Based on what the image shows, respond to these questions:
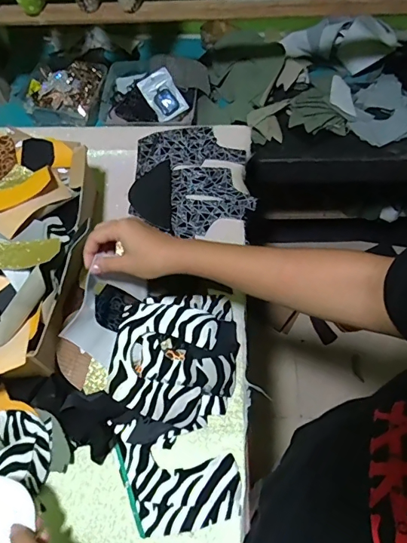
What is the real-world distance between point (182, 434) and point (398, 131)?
2.455ft

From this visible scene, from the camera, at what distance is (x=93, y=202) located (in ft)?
2.384

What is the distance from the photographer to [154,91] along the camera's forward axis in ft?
2.903

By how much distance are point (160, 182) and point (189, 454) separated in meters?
0.416

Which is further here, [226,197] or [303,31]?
[303,31]

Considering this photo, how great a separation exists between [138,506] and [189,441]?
0.092m

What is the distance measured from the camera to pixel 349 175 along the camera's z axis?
93.7 cm

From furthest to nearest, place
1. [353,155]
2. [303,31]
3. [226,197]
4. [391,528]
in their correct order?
[303,31], [353,155], [226,197], [391,528]

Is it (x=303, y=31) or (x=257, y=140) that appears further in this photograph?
(x=303, y=31)

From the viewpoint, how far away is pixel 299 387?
1301 millimetres

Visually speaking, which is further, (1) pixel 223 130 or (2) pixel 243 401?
(1) pixel 223 130

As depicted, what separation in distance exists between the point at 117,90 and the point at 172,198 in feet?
1.285

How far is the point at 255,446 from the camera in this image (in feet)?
4.423

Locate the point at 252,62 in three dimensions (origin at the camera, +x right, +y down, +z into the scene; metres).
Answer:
(0.106, -0.457, 0.946)

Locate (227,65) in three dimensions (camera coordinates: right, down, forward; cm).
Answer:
(5.3, -45.9, 96.6)

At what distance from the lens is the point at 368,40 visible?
93.9 centimetres

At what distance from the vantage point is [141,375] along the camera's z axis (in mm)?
556

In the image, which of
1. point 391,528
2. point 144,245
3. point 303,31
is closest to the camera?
point 391,528

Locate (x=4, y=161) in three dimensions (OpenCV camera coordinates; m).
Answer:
(-0.286, -0.159, 0.626)

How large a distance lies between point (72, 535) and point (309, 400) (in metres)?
0.919

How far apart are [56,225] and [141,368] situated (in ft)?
0.733

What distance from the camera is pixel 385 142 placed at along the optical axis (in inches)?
35.30

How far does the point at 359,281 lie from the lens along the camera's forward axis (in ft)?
1.301
